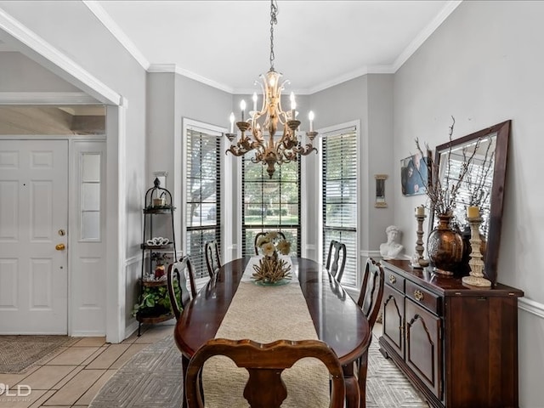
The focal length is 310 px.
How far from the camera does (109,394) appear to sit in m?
2.28

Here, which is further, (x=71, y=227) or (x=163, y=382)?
(x=71, y=227)

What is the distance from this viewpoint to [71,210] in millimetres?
3357

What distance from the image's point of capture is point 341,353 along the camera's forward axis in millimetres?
1265

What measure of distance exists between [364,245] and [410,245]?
64 centimetres

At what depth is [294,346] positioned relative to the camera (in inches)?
33.4

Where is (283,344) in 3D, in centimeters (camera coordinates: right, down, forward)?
(3, 39, 85)

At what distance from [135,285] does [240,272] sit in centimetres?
154

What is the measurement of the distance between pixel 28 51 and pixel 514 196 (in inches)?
129

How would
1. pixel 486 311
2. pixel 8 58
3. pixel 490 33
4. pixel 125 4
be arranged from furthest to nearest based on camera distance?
pixel 8 58 > pixel 125 4 > pixel 490 33 > pixel 486 311

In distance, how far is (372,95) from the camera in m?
3.89

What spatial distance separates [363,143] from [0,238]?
4.34m

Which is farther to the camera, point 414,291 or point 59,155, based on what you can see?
point 59,155

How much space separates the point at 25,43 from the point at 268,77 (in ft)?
5.26

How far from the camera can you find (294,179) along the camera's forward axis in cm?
459

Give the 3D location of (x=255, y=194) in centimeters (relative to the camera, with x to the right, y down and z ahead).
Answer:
(-25, -15, 461)

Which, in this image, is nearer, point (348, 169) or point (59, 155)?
point (59, 155)

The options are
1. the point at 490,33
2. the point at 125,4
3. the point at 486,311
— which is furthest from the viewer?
the point at 125,4

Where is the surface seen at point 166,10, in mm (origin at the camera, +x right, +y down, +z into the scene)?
(-951, -1738, 2752)

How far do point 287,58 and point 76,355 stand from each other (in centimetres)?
385

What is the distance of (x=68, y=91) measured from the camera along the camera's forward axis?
325 centimetres

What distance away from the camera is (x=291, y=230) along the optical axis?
4.57 m

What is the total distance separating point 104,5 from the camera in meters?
2.67
